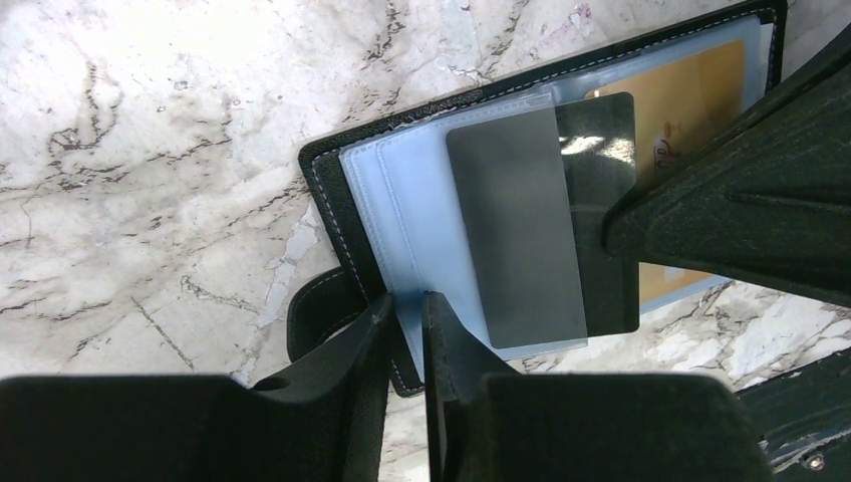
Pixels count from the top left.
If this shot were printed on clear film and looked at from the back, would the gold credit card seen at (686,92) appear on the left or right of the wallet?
left
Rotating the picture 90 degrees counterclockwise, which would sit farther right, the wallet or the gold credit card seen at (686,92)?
the wallet
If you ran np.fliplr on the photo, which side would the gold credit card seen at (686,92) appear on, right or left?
left
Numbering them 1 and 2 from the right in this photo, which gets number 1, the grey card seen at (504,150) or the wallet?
the grey card
